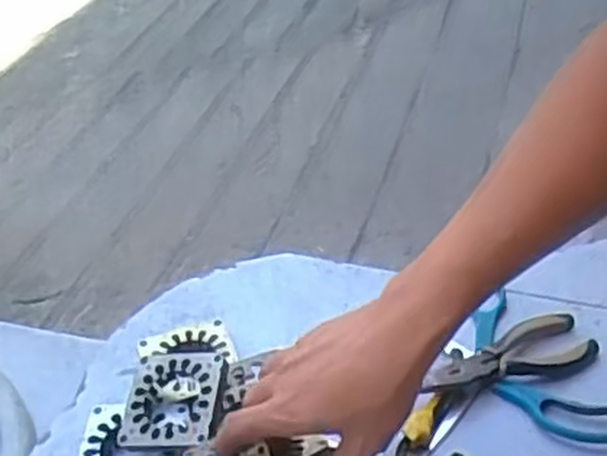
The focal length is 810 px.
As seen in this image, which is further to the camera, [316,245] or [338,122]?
[338,122]

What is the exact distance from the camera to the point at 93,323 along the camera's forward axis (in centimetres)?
118.8

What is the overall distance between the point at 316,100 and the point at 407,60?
0.206 metres

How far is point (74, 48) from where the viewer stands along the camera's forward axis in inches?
93.76

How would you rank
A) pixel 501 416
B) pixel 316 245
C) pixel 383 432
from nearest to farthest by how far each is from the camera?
pixel 383 432 < pixel 501 416 < pixel 316 245

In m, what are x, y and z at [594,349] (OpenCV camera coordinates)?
(0.256, 0.107, 0.699)

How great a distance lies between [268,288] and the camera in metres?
0.789

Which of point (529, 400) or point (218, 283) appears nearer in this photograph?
point (529, 400)

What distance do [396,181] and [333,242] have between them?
11.9 centimetres

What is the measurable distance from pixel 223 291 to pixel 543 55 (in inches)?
31.81

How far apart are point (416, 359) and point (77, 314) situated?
834 mm

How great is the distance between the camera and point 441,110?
1331 mm

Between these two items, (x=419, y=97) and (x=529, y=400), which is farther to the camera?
(x=419, y=97)

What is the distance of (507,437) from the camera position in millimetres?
645

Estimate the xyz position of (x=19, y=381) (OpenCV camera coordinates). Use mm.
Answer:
(-308, 166, 946)

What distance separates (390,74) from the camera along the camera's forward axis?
153.5 cm

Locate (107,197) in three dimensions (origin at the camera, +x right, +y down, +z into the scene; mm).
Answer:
(-349, -58, 1515)

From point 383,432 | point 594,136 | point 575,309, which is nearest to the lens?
point 594,136

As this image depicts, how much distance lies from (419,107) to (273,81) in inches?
17.98

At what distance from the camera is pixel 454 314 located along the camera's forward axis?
45.9 centimetres

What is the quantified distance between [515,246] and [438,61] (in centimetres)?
104.7

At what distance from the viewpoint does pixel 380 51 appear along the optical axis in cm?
159.1

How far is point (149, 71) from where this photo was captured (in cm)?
197.8
